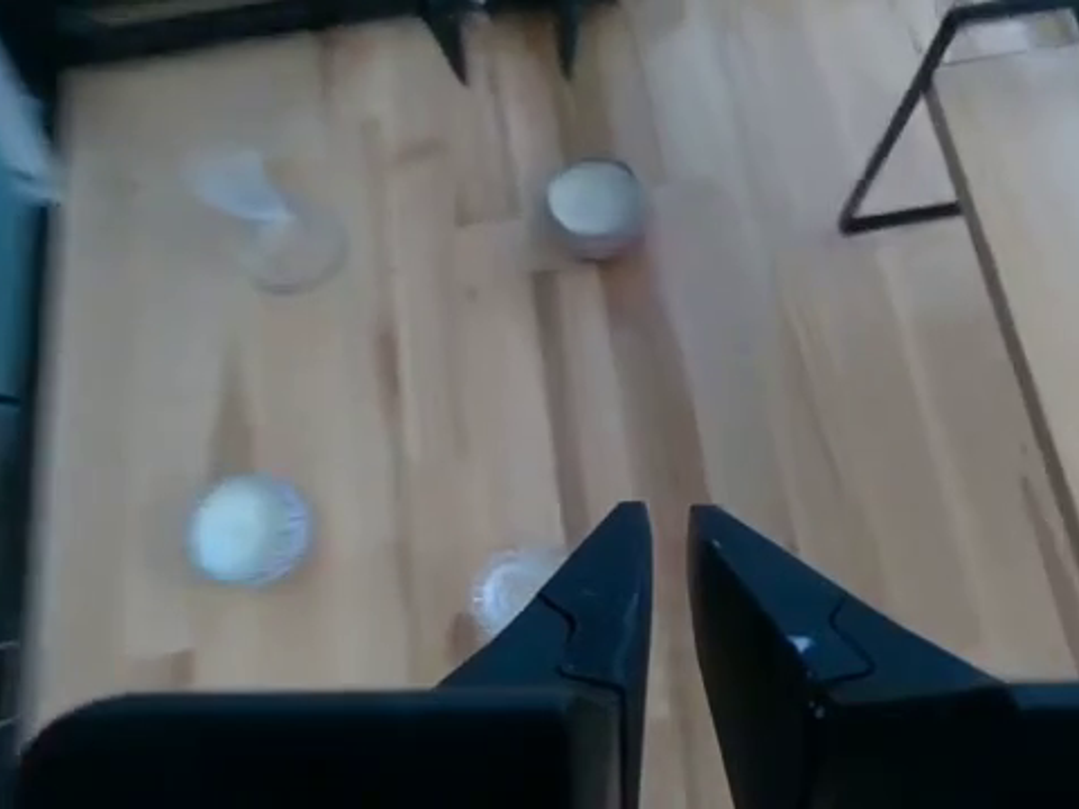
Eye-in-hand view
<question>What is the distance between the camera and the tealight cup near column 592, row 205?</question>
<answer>44.8 cm</answer>
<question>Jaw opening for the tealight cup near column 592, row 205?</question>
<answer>6.2 cm</answer>
